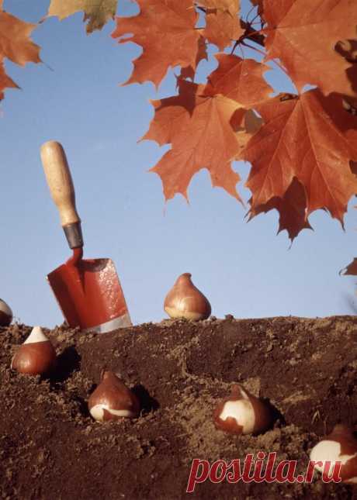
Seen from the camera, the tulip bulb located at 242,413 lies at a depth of 66 cm.
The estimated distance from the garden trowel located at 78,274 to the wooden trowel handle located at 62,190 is 9 cm.
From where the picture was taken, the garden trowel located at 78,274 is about 92 cm away.
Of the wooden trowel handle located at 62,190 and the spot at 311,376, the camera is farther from the wooden trowel handle located at 62,190.
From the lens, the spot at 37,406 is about 71 cm away.
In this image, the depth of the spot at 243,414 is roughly 66 cm.
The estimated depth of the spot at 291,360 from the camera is 75 cm.
